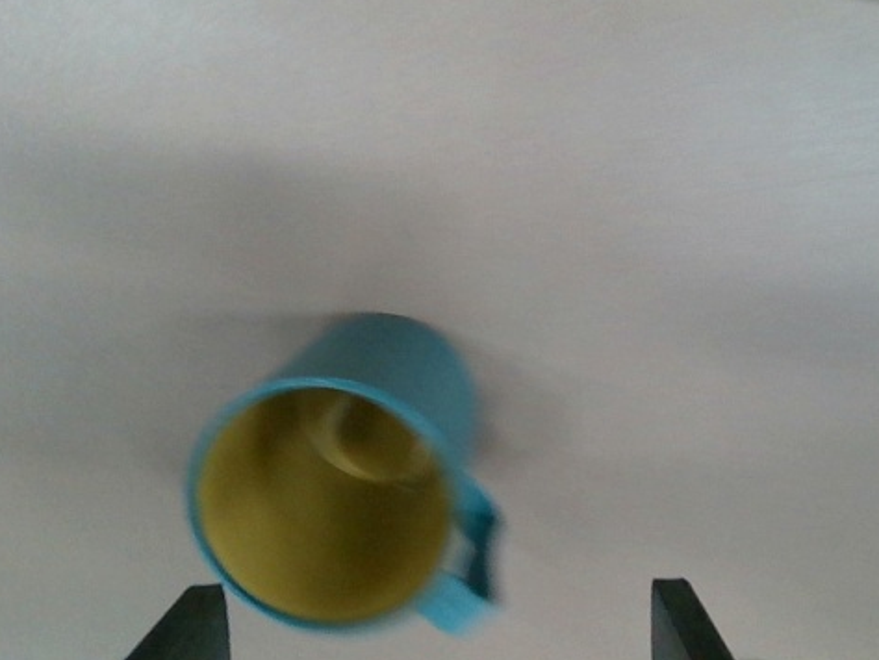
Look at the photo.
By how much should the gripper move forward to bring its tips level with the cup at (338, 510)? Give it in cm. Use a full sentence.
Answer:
The remaining forward travel before the fingers are even with the cup at (338, 510) is 11.9 cm.
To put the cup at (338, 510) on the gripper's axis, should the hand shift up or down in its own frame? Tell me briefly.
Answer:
Go down.
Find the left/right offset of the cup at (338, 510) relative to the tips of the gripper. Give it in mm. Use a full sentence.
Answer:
The arm's lateral step to align the jaws with the cup at (338, 510) is 48 mm left.
